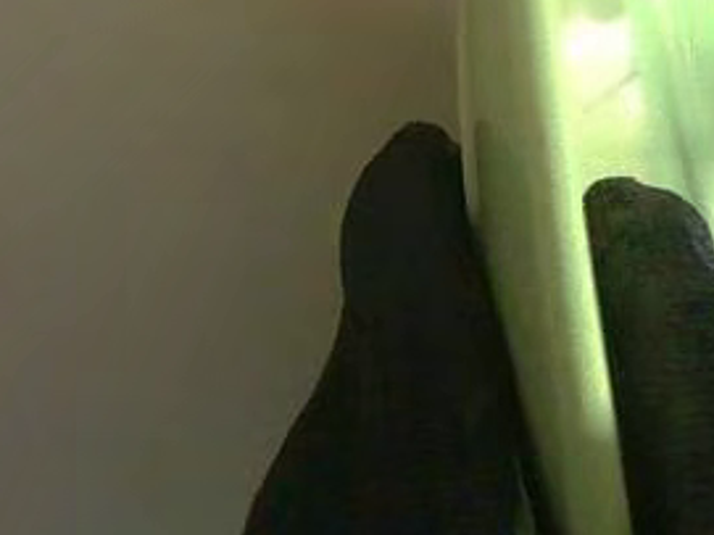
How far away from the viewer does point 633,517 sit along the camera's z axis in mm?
64

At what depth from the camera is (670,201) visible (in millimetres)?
75

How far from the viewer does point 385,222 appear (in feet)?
0.247

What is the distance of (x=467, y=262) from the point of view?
73mm

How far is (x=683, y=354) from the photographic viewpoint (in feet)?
0.215

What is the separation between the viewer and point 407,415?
0.064 metres

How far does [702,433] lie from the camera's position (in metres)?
0.062

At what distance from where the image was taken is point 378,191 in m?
0.079

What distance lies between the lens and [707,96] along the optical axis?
176 mm
